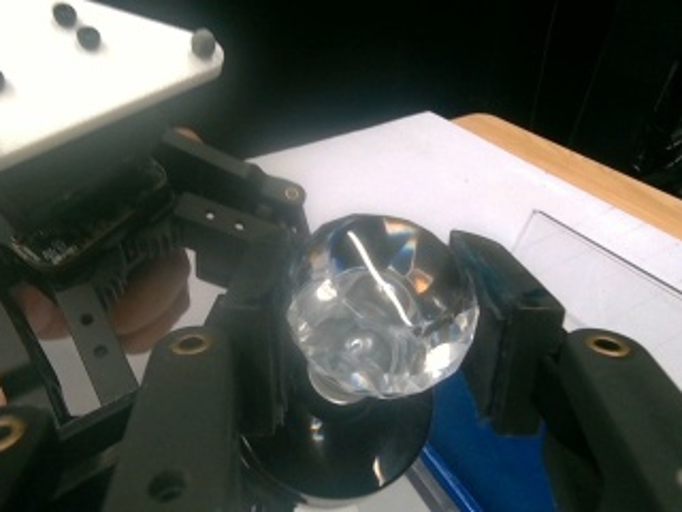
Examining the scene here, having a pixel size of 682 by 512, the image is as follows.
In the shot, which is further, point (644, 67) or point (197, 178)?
point (644, 67)

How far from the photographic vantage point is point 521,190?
1.493ft

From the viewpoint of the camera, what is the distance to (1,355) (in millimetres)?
119

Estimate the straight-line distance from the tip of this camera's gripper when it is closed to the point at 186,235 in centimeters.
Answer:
7.2

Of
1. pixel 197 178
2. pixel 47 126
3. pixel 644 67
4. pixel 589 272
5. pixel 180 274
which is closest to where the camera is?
pixel 47 126

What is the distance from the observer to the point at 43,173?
118 mm

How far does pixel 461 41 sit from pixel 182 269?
1.224 metres

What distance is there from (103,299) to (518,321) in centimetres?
11.9

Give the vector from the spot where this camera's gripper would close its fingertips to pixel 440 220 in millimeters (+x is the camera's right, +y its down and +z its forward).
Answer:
(82, -38, 306)

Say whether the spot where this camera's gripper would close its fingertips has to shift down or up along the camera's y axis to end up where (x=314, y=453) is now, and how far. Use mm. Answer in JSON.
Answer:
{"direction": "down", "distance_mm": 37}

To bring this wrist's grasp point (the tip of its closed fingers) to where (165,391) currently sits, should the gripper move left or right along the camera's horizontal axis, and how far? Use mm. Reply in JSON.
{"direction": "left", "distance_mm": 30}

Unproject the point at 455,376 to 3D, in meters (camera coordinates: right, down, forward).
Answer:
(0.066, 0.070, 0.269)

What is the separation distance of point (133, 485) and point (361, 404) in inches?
2.59

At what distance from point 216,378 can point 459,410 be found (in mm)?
216

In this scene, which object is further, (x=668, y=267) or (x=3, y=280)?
(x=668, y=267)

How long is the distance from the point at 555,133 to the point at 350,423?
1625 millimetres

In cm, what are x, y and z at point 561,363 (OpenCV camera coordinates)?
(3.3, 1.6, 7.1)

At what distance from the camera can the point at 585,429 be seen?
0.199 ft

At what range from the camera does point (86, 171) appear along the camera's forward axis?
0.127 m

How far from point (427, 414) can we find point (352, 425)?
2.2 centimetres

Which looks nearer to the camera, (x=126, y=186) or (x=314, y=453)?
(x=314, y=453)

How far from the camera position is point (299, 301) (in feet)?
0.290

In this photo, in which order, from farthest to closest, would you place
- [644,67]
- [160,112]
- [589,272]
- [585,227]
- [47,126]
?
[644,67] → [585,227] → [589,272] → [160,112] → [47,126]

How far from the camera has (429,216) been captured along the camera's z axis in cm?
42.3

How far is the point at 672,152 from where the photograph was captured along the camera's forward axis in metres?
1.625

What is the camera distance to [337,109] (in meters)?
0.997

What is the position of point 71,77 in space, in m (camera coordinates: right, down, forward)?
(-0.056, -0.037, 0.095)
